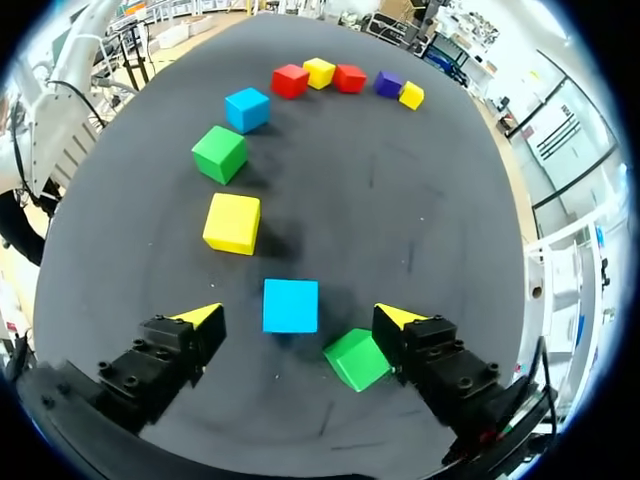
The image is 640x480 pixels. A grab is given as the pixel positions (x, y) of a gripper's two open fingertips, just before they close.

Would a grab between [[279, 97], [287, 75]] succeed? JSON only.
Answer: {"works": true}

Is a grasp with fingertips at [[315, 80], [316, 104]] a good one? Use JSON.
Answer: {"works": false, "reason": "slips"}

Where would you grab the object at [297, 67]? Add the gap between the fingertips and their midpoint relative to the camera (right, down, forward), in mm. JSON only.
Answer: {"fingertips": [[260, 84], [317, 90]], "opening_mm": 67, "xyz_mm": [-19, -170, 203]}

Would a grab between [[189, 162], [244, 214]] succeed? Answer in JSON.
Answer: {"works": false, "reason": "blocked"}

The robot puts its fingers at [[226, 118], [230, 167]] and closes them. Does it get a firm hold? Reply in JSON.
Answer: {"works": false, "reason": "finger_hits_object"}

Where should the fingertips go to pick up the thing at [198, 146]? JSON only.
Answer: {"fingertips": [[188, 151], [247, 190]]}

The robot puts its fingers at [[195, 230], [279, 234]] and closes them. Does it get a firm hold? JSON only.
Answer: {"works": true}

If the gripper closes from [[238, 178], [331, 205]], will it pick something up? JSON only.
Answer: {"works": false, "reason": "misses"}

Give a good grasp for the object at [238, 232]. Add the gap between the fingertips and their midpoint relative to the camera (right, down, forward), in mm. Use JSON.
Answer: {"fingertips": [[201, 225], [273, 235]], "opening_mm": 52, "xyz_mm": [-48, -2, 141]}

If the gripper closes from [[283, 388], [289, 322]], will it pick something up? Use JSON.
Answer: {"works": false, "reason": "finger_hits_object"}

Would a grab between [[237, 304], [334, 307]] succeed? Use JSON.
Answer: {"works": true}

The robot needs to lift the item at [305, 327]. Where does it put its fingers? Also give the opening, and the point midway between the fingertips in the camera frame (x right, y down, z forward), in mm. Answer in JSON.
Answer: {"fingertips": [[247, 304], [325, 307]], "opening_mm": 52, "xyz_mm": [-12, 48, 131]}

